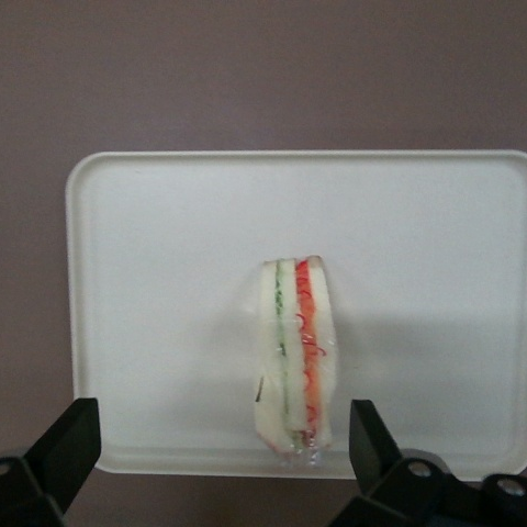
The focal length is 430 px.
If a lid made to fit the sandwich were put over the cream tray at (158, 265), would it be too small?
yes
Is it a mistake to try to cover the sandwich with a cloth cut exactly to the outline of the cream tray at (158, 265)?
no
